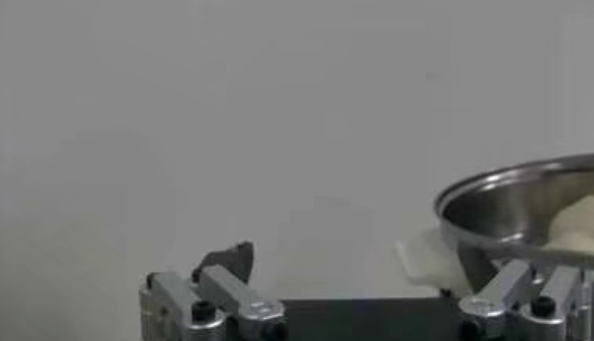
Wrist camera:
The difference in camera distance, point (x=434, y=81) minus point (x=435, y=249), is 10.7 inches.
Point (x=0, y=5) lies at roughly 27.2 inches from the camera.
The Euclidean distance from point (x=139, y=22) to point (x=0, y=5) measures 7.4 inches.
